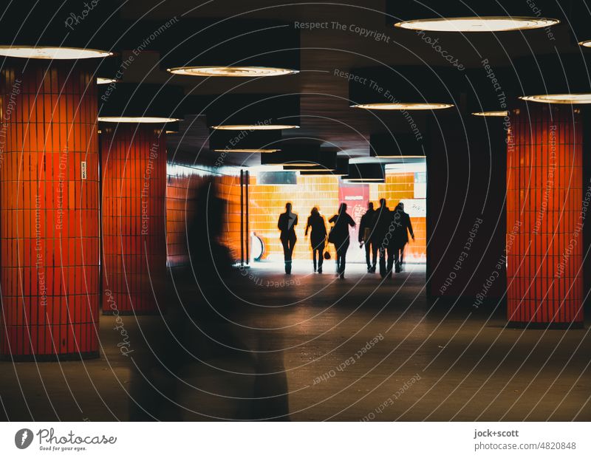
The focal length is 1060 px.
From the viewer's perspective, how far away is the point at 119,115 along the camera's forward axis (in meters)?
16.1

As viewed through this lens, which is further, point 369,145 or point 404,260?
point 404,260

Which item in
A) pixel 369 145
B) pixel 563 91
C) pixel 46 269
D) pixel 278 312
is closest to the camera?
pixel 46 269

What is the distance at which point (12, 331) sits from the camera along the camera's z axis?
37.2 ft

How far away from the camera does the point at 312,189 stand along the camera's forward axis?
151 ft

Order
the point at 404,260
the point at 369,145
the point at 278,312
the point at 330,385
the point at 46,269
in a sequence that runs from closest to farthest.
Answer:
the point at 330,385, the point at 46,269, the point at 278,312, the point at 369,145, the point at 404,260

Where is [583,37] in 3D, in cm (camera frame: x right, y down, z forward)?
(262, -174, 962)

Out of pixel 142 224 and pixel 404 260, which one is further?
pixel 404 260

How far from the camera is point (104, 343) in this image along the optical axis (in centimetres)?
1290

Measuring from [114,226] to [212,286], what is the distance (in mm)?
6646

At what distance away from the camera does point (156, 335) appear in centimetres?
1392

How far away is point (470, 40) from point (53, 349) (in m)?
6.27

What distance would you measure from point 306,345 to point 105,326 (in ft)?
12.8

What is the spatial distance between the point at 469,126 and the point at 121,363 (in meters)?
11.0

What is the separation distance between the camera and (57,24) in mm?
9984

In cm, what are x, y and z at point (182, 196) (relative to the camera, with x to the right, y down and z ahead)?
(-341, -97, 3203)

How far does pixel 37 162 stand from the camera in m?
11.2

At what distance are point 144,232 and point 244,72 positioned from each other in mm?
6055

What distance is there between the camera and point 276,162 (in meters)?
29.9

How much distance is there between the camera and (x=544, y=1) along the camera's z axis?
9.12 meters

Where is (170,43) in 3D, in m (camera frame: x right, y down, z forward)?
(-1.40, -2.07, 11.86)

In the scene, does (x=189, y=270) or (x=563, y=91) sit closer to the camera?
(x=563, y=91)

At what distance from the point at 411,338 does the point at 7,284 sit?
505 centimetres
